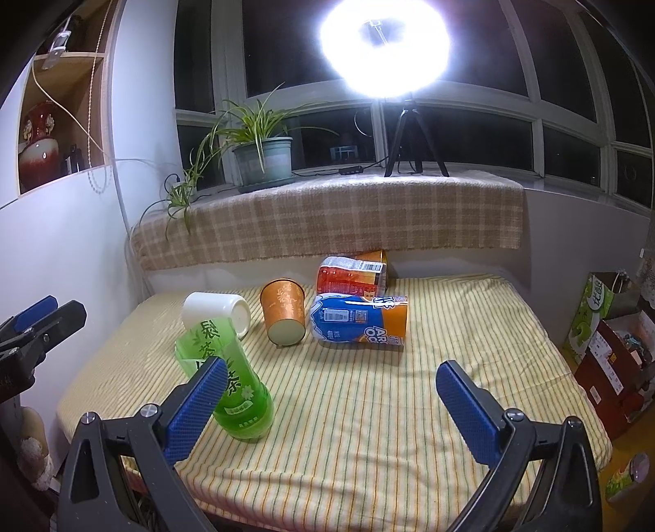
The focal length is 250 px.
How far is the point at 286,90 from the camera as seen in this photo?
910 millimetres

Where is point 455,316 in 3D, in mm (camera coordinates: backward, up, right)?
(-347, -50, 191)

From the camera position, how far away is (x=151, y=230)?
0.512 meters

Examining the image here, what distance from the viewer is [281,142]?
19.97 inches

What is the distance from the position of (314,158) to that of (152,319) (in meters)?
0.995

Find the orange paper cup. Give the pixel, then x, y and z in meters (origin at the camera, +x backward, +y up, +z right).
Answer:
(283, 310), at (-0.338, -0.037, -0.064)

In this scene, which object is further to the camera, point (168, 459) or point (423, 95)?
point (423, 95)

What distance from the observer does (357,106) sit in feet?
3.087

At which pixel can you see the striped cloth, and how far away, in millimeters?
(369, 409), 240 millimeters

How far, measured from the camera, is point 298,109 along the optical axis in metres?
0.987

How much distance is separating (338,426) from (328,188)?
0.373m

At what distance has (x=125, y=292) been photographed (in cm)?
51.6

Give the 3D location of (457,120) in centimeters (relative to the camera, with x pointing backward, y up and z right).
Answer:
(-87.4, 74.8, 59.0)

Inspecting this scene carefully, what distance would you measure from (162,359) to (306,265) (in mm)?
328

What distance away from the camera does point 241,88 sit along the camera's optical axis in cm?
91.8

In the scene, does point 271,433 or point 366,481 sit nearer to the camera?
point 366,481

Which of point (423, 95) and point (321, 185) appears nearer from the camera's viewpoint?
point (321, 185)

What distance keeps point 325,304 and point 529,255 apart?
1.491 ft

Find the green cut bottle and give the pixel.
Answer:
(233, 377)

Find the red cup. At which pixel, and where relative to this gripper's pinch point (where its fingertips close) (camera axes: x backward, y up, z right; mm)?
(352, 275), offset (-235, 47, 32)

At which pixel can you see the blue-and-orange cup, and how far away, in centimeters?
(360, 321), 30.4 centimeters

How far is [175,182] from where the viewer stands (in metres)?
0.675
